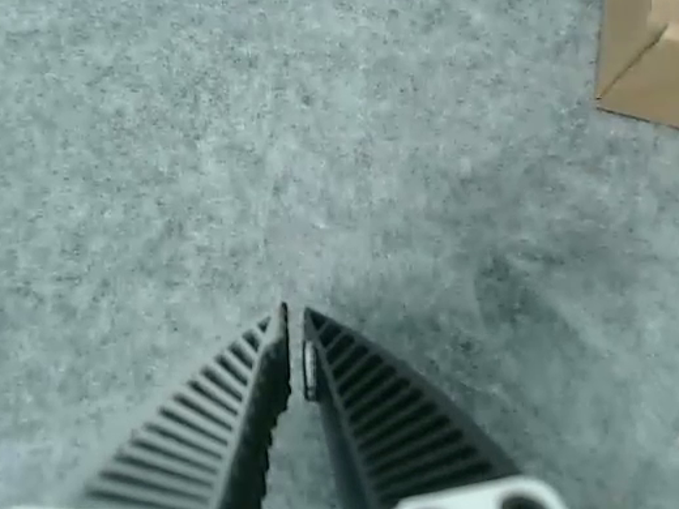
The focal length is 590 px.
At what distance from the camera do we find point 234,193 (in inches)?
6.80

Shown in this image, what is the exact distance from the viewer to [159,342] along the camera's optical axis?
15.6 centimetres

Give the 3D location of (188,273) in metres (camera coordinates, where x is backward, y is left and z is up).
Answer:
(-0.163, 0.041, -0.005)

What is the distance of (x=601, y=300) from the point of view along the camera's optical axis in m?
0.165

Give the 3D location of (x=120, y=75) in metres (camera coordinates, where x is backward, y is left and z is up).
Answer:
(-0.186, 0.068, 0.056)

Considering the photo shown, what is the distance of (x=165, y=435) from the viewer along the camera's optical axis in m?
0.092

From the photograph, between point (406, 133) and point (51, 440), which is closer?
point (51, 440)

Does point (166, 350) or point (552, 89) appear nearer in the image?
point (166, 350)

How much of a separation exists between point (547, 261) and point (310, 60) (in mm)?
98

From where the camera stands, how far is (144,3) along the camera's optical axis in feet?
0.644

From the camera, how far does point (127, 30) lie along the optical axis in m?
0.192

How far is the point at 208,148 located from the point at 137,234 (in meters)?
0.033

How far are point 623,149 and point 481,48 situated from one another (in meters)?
0.056

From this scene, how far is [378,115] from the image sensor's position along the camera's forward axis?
18.5 centimetres

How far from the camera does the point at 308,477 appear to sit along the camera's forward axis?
5.73 inches

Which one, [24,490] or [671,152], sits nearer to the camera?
[24,490]

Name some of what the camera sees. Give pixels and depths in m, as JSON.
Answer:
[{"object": "grey mat", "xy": [135, 133], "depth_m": 0.178}]

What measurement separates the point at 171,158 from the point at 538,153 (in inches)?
4.39
